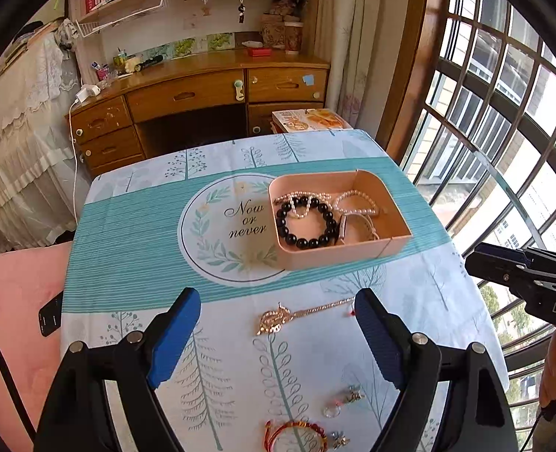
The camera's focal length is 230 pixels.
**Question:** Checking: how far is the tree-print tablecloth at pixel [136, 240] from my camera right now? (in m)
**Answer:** Close to 0.304 meters.

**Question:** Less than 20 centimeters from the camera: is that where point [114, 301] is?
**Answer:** no

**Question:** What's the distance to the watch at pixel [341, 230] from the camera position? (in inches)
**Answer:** Approximately 11.5 inches.

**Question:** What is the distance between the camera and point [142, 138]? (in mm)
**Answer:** Depth: 855 millimeters.

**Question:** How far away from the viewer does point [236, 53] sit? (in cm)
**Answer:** Roughly 86.7 centimeters from the viewpoint.

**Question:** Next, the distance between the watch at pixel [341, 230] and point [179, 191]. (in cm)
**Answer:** ~27.4 centimeters

